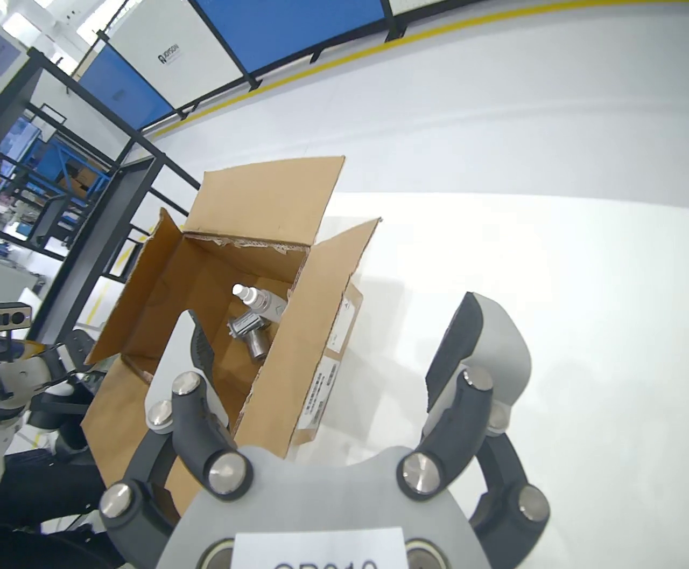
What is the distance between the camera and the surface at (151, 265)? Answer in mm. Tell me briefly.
The surface at (151, 265) has a depth from the camera of 406 mm.

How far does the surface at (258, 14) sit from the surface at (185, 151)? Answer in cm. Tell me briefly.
The distance from the surface at (185, 151) to the surface at (258, 14) is 148.0 cm.

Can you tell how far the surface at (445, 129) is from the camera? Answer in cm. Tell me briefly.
The surface at (445, 129) sits 127.2 cm from the camera.

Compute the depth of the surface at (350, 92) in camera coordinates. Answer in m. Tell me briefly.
Measured from the camera, the surface at (350, 92) is 1.756 m away.

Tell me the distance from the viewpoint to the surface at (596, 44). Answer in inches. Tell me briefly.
In camera coordinates, the surface at (596, 44) has a depth of 40.9 in.

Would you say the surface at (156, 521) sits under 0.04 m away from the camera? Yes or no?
no

